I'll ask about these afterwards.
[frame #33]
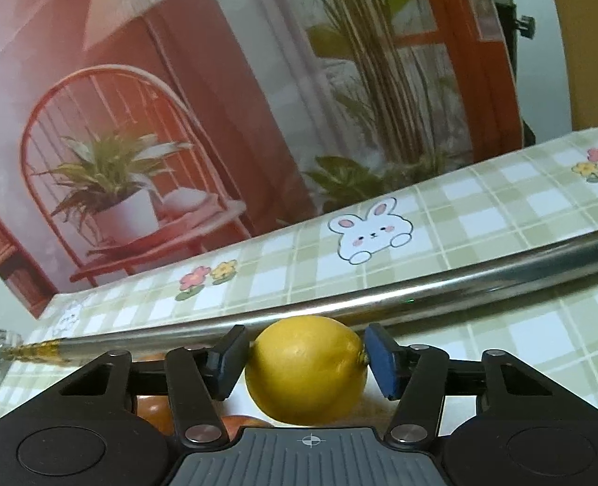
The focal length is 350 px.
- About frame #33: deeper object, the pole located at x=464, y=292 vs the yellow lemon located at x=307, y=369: the pole
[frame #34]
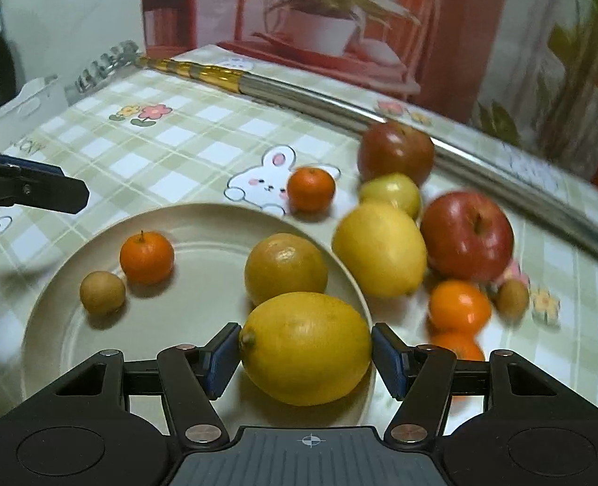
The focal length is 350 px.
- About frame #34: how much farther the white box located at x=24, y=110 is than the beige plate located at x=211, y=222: 23 inches
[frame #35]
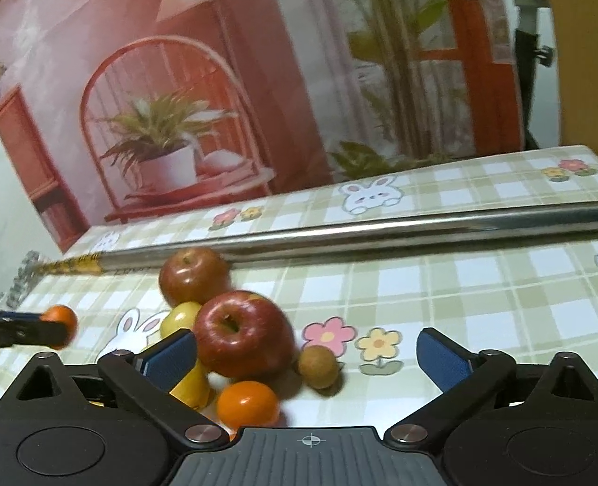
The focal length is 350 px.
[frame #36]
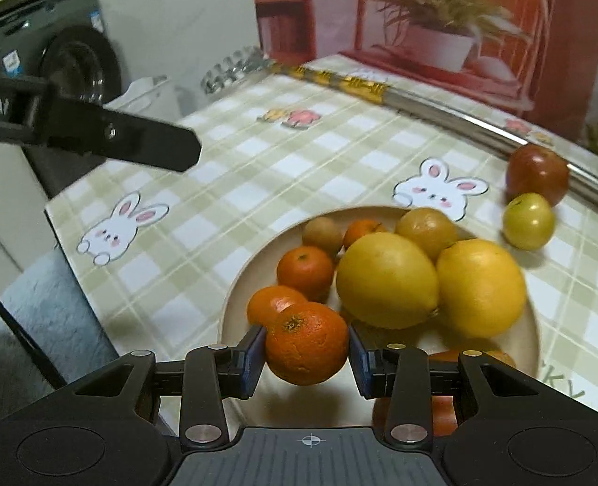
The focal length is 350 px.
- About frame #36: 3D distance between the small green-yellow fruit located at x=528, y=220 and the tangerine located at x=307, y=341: 8 inches
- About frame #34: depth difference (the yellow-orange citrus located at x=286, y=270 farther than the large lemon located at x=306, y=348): 2 inches
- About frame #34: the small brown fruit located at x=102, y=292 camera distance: 7 inches
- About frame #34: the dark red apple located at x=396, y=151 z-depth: 10 inches
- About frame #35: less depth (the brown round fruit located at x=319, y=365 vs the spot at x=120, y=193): the brown round fruit located at x=319, y=365
